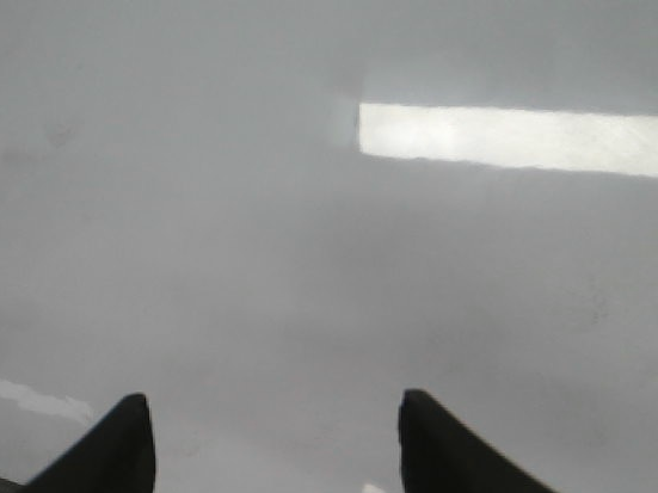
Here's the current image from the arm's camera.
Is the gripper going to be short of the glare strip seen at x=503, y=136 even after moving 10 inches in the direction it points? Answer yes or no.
No.
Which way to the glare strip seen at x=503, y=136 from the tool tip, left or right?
Right.
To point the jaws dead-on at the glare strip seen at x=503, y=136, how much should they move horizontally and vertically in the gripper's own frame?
4.0 inches to the right; 1.4 inches up.
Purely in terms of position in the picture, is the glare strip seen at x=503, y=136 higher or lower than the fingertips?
Higher.
